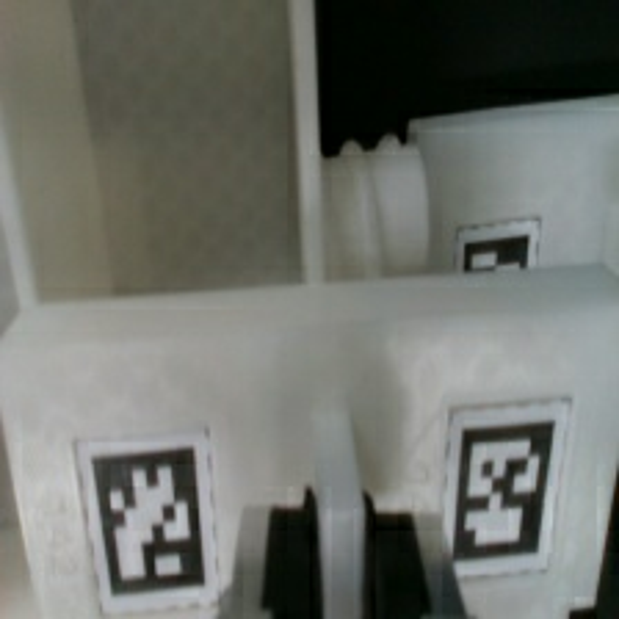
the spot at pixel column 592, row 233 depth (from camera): 5.4 inches
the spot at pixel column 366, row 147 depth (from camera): 5.4 inches
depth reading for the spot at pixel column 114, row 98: 5.0 inches
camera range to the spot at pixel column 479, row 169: 5.1 inches
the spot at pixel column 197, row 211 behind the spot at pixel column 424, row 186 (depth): 1.3 inches
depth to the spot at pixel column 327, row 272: 4.0 inches
